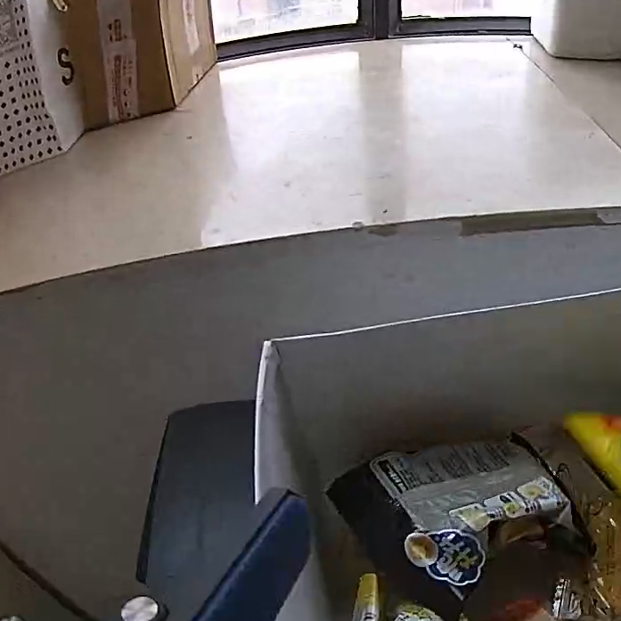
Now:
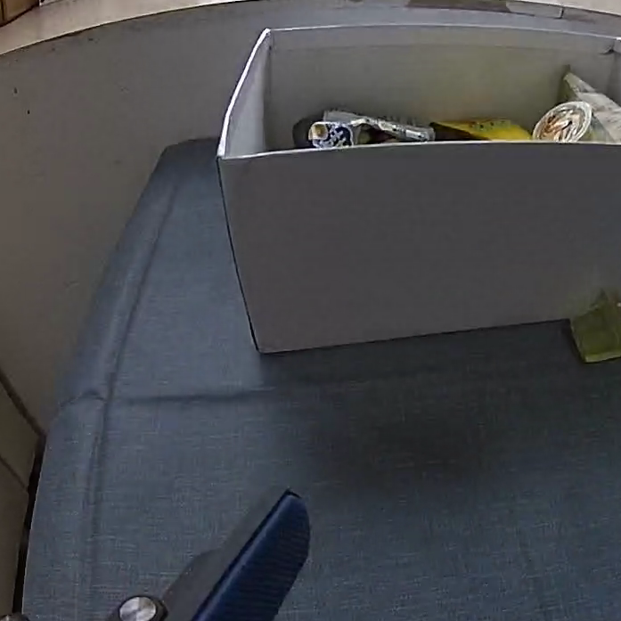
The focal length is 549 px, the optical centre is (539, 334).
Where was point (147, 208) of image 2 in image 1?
[169, 546]
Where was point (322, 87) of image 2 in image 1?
[367, 408]
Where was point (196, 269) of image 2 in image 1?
out of view
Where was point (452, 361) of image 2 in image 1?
out of view
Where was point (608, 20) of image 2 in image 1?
out of view
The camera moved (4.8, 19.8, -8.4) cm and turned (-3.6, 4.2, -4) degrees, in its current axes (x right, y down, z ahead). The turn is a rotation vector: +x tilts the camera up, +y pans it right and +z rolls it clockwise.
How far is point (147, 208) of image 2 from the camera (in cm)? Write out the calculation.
Match in image 1: (169, 546)
Lens distortion: too large to triangulate
Estimated depth ≈ 34.1 cm
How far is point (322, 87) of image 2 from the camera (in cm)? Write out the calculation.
Match in image 1: (367, 408)
Lens distortion: too large to triangulate
Estimated depth ≈ 36.1 cm
